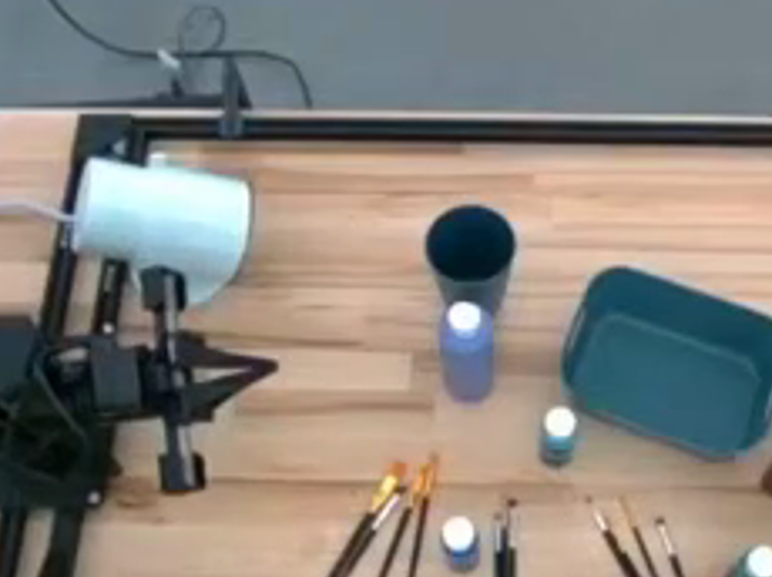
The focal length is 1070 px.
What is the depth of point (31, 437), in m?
0.910
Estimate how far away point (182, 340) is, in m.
0.836
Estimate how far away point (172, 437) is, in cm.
85.2
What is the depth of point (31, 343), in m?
0.783
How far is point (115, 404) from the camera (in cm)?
78.0
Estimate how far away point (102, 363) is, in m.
0.781
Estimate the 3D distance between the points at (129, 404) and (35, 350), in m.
0.081
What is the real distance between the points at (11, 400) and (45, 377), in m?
0.029
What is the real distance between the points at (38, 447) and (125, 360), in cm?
19.5
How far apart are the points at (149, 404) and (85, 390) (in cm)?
5.2
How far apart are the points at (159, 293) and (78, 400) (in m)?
0.105
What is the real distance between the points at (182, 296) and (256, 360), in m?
0.097
